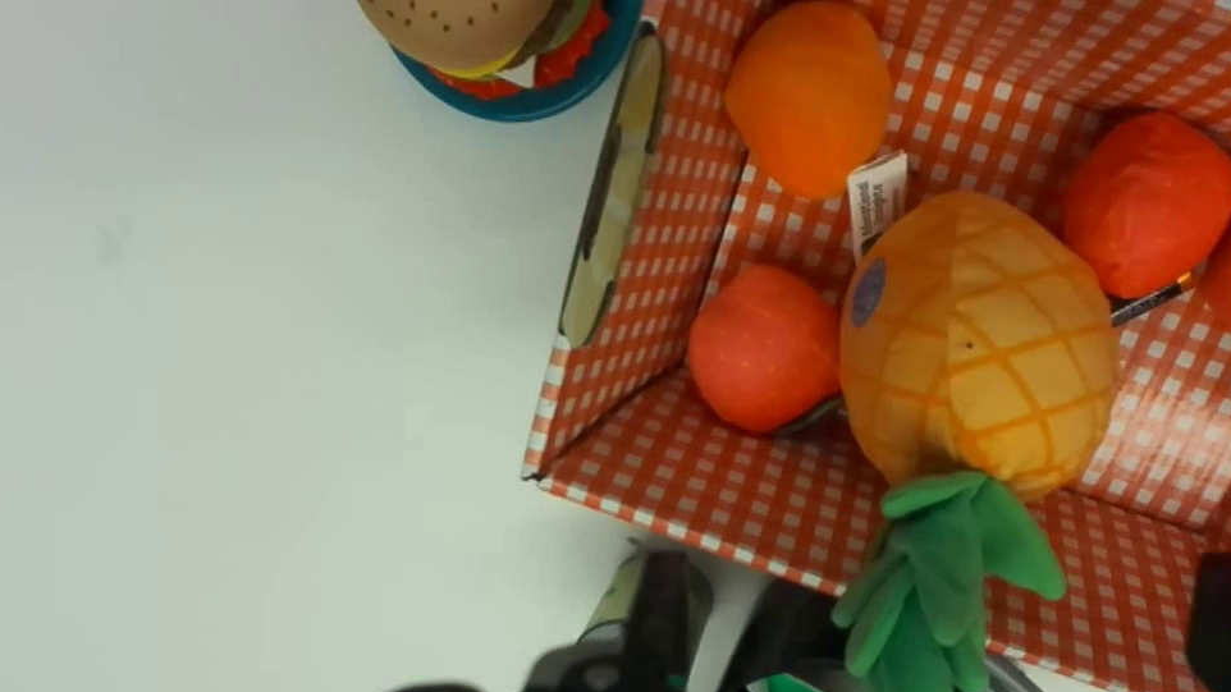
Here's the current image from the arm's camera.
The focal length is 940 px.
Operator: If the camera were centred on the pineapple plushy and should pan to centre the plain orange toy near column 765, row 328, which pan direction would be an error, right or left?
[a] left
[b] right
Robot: b
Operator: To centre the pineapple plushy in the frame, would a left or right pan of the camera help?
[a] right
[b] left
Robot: a
